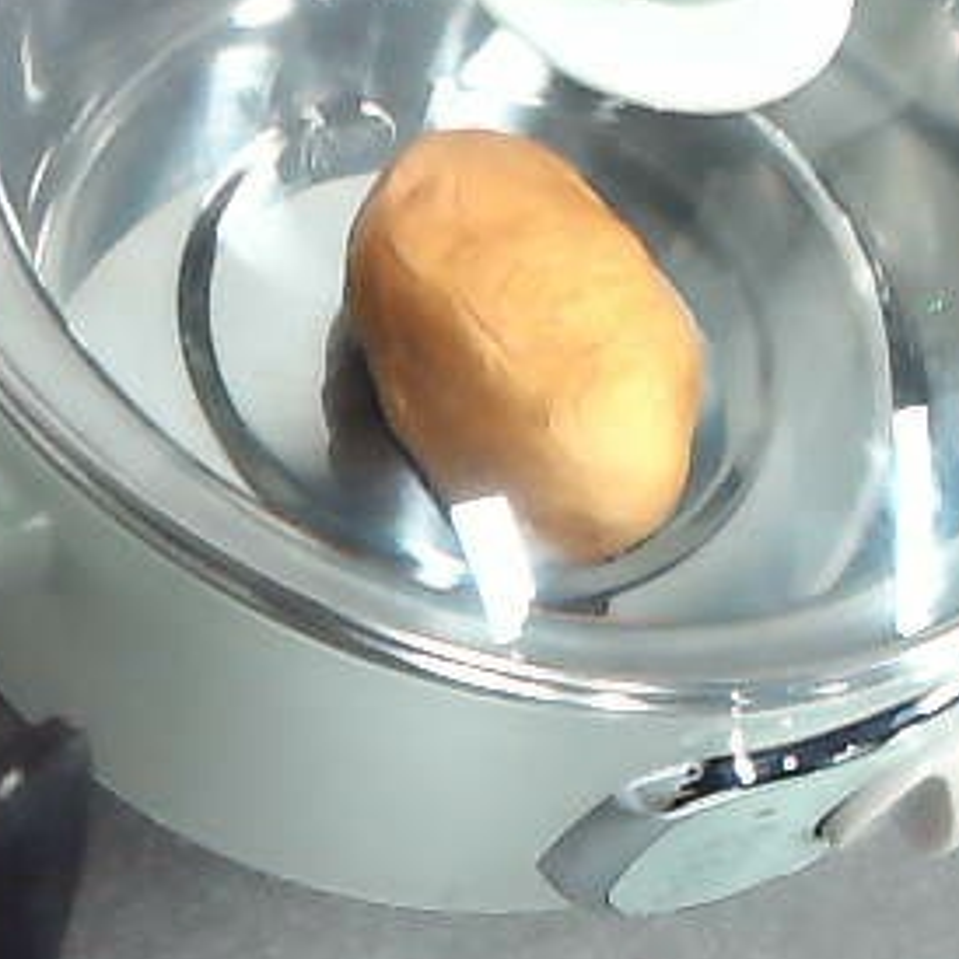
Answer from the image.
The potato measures 3.4 inches across.
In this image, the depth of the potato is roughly 11.6 inches.
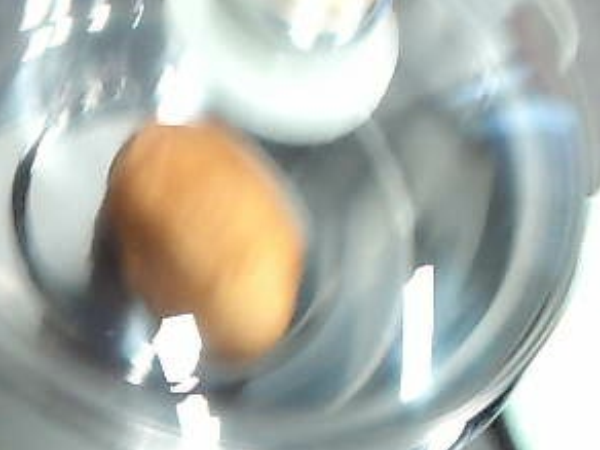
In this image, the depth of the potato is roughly 12.3 inches.
